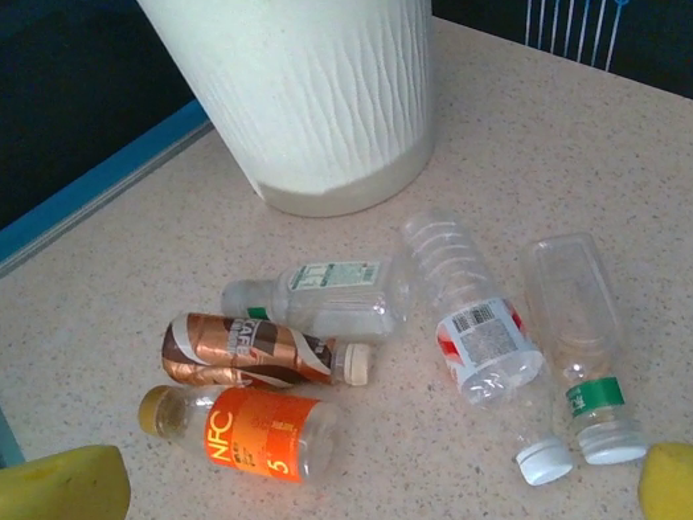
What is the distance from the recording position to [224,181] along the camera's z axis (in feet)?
2.032

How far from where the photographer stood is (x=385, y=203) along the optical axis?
21.20 inches

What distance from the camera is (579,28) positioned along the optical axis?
58.2cm

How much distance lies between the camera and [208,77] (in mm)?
425

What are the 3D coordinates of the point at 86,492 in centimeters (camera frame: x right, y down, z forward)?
(-4.2, 3.7, 8.3)

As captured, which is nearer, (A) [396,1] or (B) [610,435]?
(B) [610,435]

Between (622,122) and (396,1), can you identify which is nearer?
(396,1)

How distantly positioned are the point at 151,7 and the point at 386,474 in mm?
383

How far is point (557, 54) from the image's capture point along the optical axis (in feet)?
2.055

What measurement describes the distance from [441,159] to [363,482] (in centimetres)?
34.2

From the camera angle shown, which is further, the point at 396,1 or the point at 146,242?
the point at 146,242

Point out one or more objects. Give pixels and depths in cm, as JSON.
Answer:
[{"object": "bin", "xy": [333, 89], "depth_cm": 41.6}]

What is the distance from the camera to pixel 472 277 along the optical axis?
38.5 centimetres

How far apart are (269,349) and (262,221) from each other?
198 mm

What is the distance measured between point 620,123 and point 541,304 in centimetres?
28.0

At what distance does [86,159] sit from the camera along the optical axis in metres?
0.711

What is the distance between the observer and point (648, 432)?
0.344 metres

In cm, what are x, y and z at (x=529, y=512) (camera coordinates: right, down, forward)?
(12.2, 16.9, 33.2)
